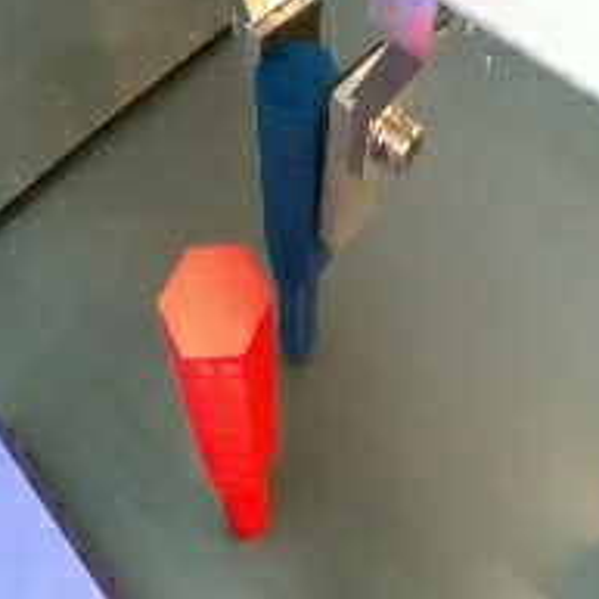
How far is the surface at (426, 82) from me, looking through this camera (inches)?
11.4 inches

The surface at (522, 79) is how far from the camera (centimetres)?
29.3 centimetres

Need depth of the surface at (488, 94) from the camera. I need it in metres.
0.286 metres

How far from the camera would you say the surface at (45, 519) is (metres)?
0.120 metres

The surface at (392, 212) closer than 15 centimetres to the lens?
nope

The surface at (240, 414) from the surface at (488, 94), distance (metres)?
0.245 metres

